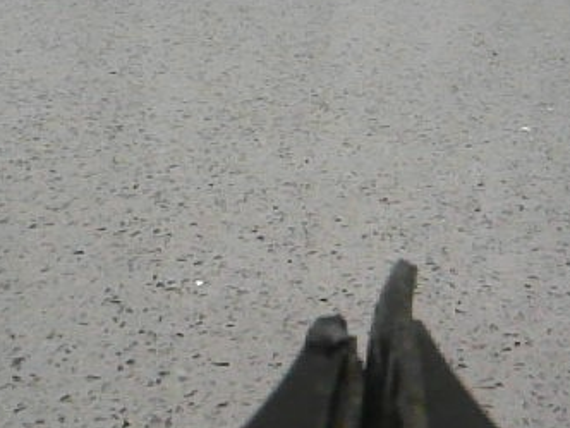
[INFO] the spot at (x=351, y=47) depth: 44 centimetres
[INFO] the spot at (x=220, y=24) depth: 46 centimetres
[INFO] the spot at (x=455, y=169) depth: 32 centimetres
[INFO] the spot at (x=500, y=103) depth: 38 centimetres
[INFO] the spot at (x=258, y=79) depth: 39 centimetres
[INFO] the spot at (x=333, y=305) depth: 24 centimetres
